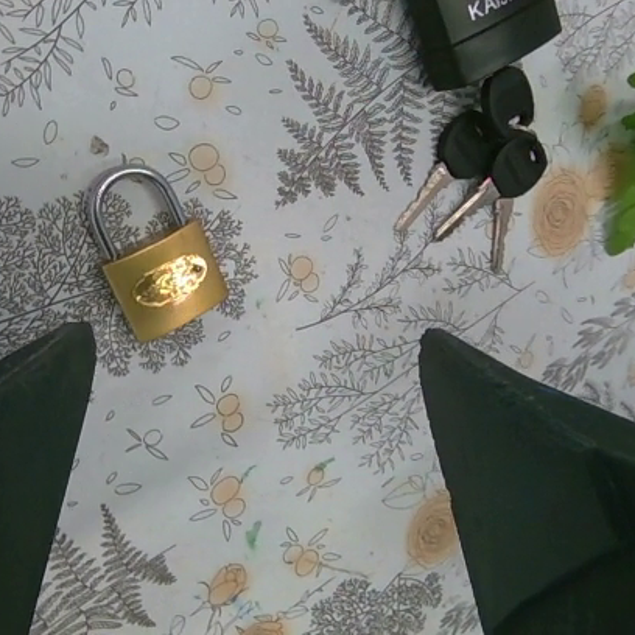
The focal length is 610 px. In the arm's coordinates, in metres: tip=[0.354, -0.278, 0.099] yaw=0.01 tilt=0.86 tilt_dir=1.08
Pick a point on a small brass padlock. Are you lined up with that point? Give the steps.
Small brass padlock: at (165, 279)
Going straight down, the gripper lands at: (162, 295)
Offset right in the picture: about 0.001 m
Offset up in the picture: about 0.006 m
Picture right, in the arm's axes = (cos(yaw), sin(yaw)) = (cos(0.01), sin(0.01)) = (1.000, 0.010)
Picture up, in the arm's axes = (-sin(yaw), cos(yaw)) = (-0.010, 1.000)
Move = offset right * picture right + offset up * picture up = 0.001 * (1.000, 0.010) + 0.006 * (-0.010, 1.000) = (0.001, 0.006) m
Target = tip + move = (0.354, -0.278) + (0.001, 0.006) = (0.355, -0.272) m
Distance to move = sqrt(0.001^2 + 0.006^2) = 0.006 m
Lined up (within 0.02 m)? 0.006 < 0.02, so yes
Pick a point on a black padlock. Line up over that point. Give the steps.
Black padlock: at (483, 5)
Going straight down, the gripper lands at: (162, 295)
Offset right in the picture: about 0.121 m
Offset up in the picture: about 0.105 m
Picture right, in the arm's axes = (cos(yaw), sin(yaw)) = (cos(0.01), sin(0.01)) = (1.000, 0.010)
Picture up, in the arm's axes = (-sin(yaw), cos(yaw)) = (-0.010, 1.000)
Move = offset right * picture right + offset up * picture up = 0.121 * (1.000, 0.010) + 0.105 * (-0.010, 1.000) = (0.120, 0.106) m
Target = tip + move = (0.354, -0.278) + (0.120, 0.106) = (0.474, -0.172) m
Distance to move = sqrt(0.120^2 + 0.106^2) = 0.160 m
Already lined up (within 0.02 m)? 0.160 >= 0.02, so no
